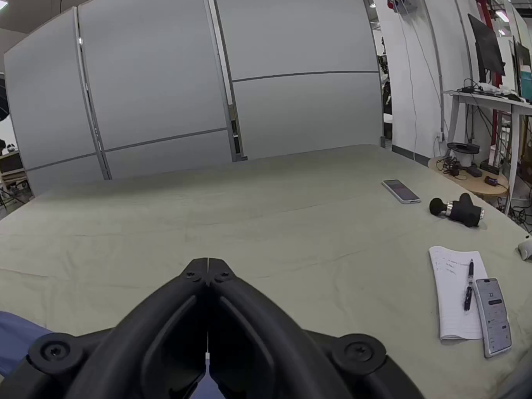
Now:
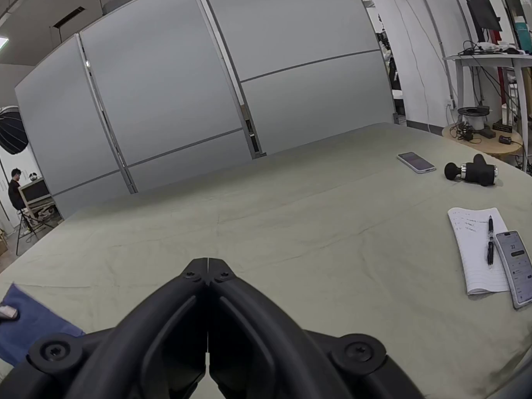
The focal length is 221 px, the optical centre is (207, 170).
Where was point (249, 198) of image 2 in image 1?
[223, 204]
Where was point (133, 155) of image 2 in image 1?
[112, 140]
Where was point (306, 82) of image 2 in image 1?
[298, 92]
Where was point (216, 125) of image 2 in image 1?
[201, 121]
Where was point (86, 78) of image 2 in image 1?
[76, 55]
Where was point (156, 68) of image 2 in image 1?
[149, 54]
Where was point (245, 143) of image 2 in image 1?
[227, 144]
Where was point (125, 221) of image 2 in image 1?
[93, 210]
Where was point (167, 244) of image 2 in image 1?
[132, 242]
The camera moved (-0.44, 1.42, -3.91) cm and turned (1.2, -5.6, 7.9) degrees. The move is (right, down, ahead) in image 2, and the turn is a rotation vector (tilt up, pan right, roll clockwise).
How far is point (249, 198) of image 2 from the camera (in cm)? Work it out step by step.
In image 1: (223, 204)
Lens distortion: small
Corrected for the turn = (223, 204) rotated by (-1.2, 5.6, -7.9) degrees = (250, 205)
Disparity in y = 205 − 198 = 7 px, too small to triangulate
Depth by eye ≈ 71.3 cm
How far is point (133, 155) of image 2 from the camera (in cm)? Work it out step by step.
In image 1: (112, 140)
Lens distortion: too large to triangulate
Depth by eye ≈ 165.4 cm
